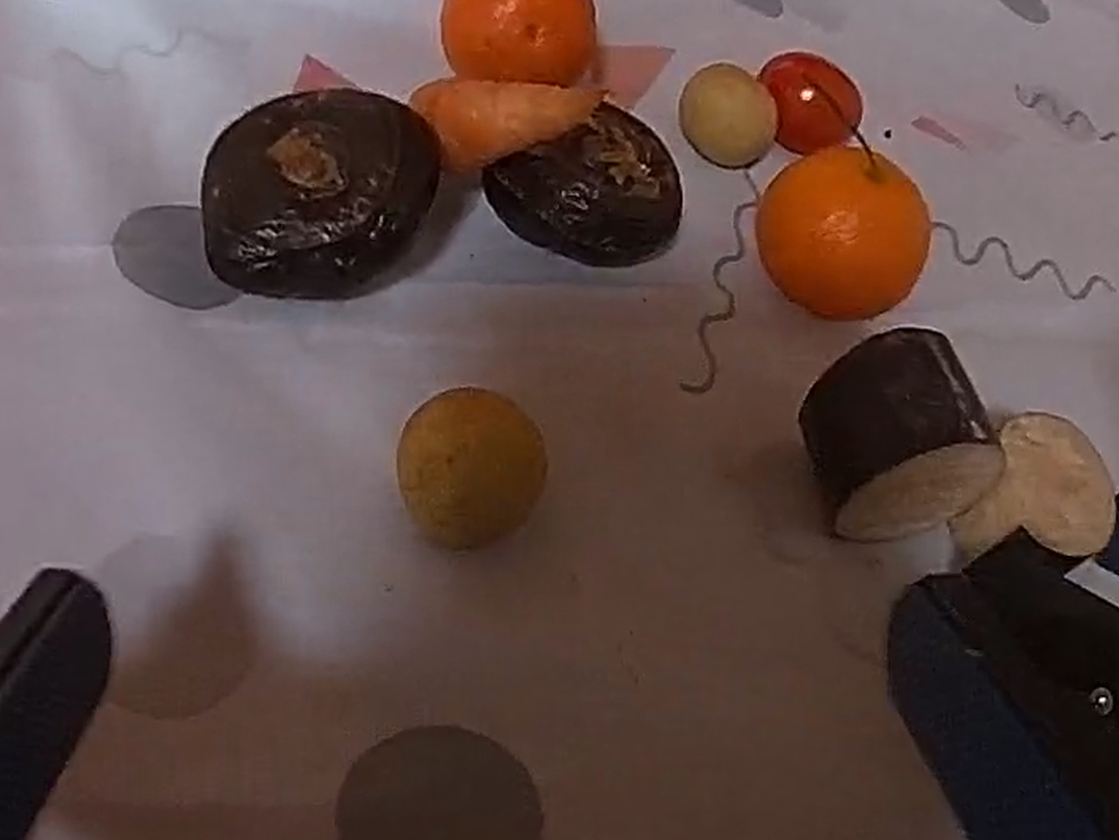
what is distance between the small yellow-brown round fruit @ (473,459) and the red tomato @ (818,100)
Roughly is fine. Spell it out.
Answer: Fifteen centimetres.
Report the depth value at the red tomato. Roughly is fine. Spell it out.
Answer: Twenty-five centimetres.
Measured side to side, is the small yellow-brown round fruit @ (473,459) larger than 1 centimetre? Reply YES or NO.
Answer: YES.
